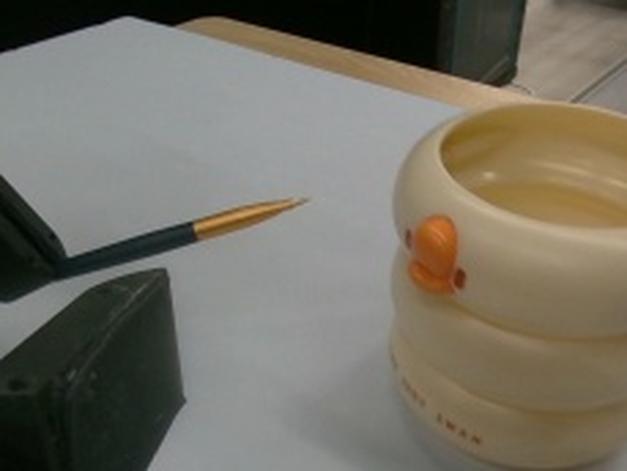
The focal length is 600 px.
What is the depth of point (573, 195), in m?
0.224
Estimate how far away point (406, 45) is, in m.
1.495
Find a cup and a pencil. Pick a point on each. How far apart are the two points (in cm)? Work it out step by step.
Cup: pixel (568, 269), depth ≈ 15.3 cm
Pencil: pixel (160, 239), depth ≈ 20.2 cm
Difference in the image plane ≈ 12.4 cm
Depth difference = 20.2 - 15.3 = 4.9 cm
Straight-line distance = √(difference in the image plane² + depth difference²) = √(12.4² + 4.9²) = 13.3 cm
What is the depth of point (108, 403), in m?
0.078
